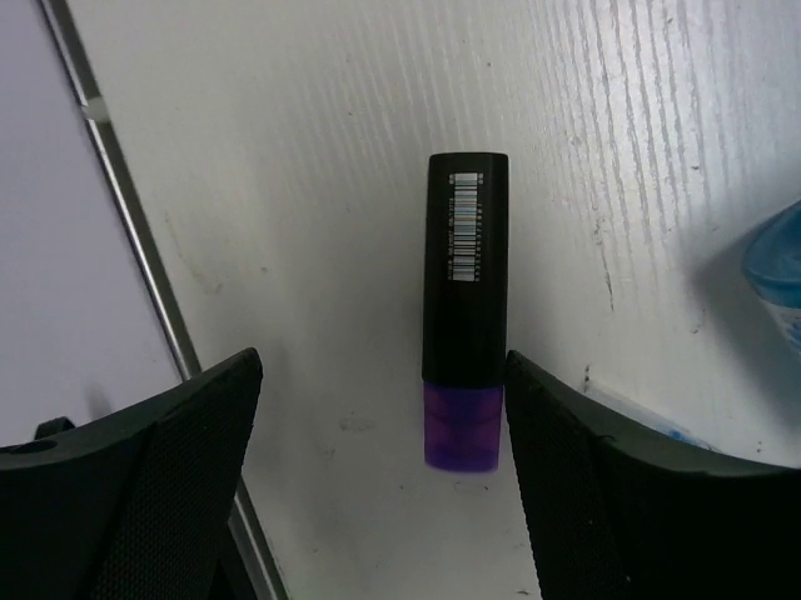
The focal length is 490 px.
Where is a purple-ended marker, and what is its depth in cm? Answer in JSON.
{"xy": [468, 181], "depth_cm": 14.6}
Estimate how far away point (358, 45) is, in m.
0.152
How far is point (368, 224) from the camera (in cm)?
16.6
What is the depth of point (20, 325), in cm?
20.8
